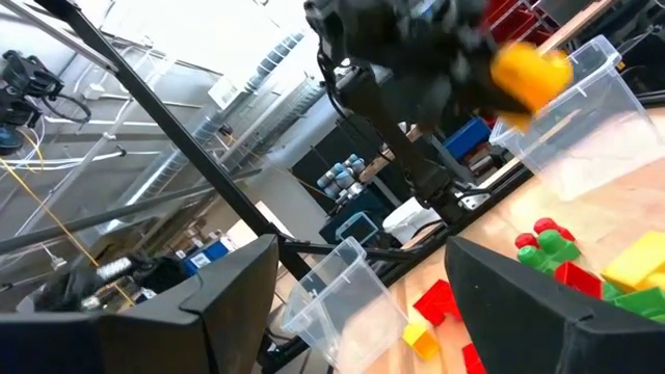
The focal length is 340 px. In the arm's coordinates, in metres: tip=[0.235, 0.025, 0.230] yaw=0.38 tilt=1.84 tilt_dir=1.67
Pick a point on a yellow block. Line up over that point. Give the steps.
Yellow block: at (530, 71)
Going straight down, the gripper lands: below the picture
Error right in the picture ≈ 0.228 m
Error up in the picture ≈ 0.210 m
Picture right, in the arm's axes = (cos(yaw), sin(yaw)) = (cos(0.38), sin(0.38)) = (0.929, 0.371)
Picture up, in the arm's axes = (-sin(yaw), cos(yaw)) = (-0.371, 0.929)
Move = error right · picture right + error up · picture up = 0.228 · (0.929, 0.371) + 0.210 · (-0.371, 0.929) = (0.134, 0.280) m
New position = tip + move = (0.235, 0.025) + (0.134, 0.280) = (0.369, 0.305) m
Length of the move = √(0.134² + 0.280²) = 0.310 m
Lined up before moving (within 0.02 m)? 0.310 ≥ 0.02, so no
